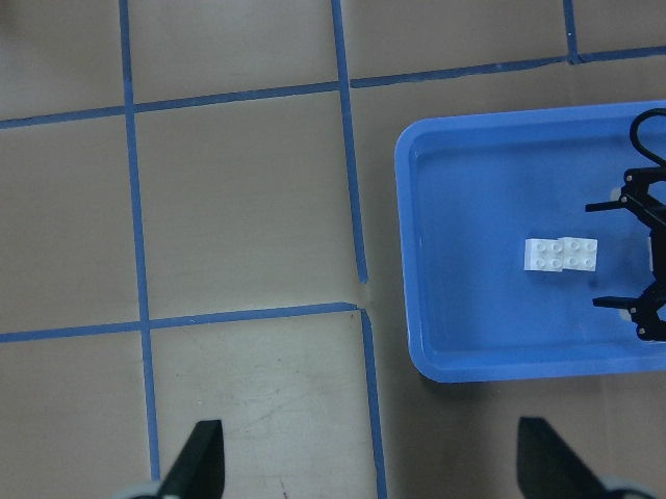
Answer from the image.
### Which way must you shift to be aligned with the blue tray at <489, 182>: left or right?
Right

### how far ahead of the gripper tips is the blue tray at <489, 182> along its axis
36.2 centimetres

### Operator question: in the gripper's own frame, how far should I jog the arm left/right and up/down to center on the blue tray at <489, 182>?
Right: 15.1 centimetres, up: 9.3 centimetres

